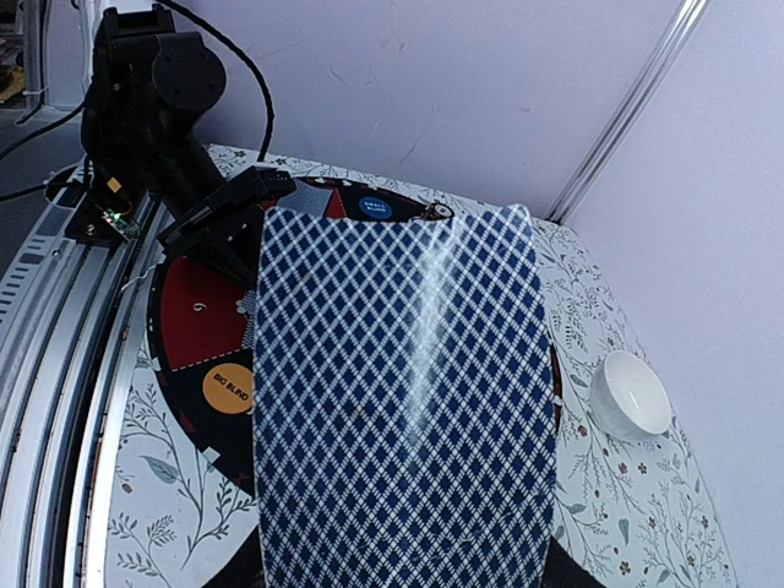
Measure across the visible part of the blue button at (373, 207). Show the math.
Actual size: about 4.8 cm
Edge pixels: (359, 203), (391, 213)
Size in the image = sqrt((391 - 359)^2 + (213 - 203)^2) = 34 px
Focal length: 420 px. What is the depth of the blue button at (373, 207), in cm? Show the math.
Distance = focal length * actual size / size in the image = 420 * 4.8 / 34 = 59.3 cm
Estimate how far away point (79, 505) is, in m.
0.223
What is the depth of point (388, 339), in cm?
7.4
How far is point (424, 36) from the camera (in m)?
0.554
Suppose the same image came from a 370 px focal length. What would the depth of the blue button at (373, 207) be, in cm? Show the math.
Distance = focal length * actual size / size in the image = 370 * 4.8 / 34 = 52.2 cm
